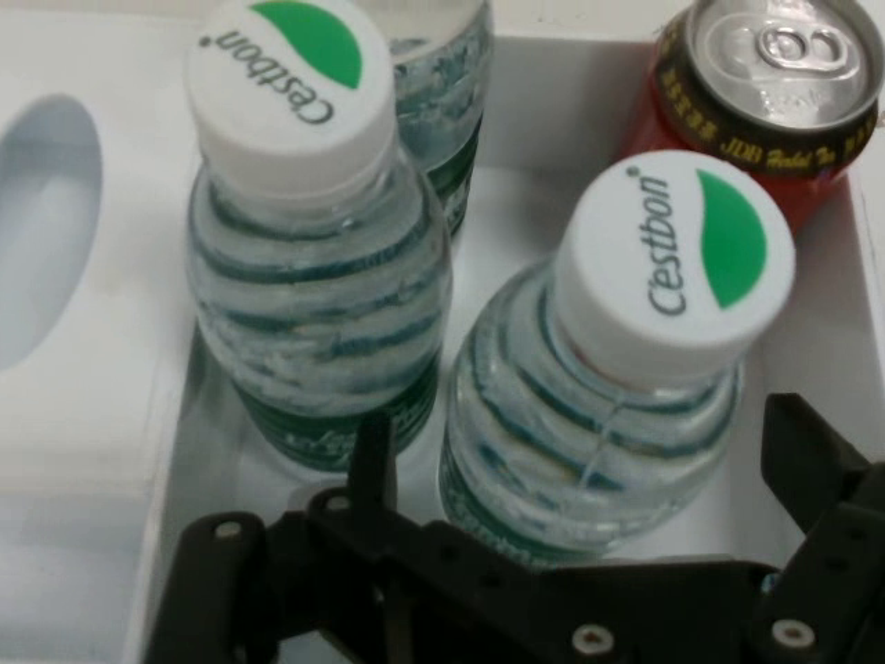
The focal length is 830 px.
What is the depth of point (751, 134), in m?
0.220
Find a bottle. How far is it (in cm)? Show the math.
Position in the image: (595, 401)
Edge pixels: (500, 291), (731, 425)
Size in pixels = sqrt((731 - 500)^2 + (425 - 291)^2) = 267 px
True size ≈ 4.9 cm
Distance = focal length * true size / size in pixels = 830 * 4.9 / 267 = 15.2 cm
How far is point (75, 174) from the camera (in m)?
0.292
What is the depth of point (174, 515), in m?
0.218
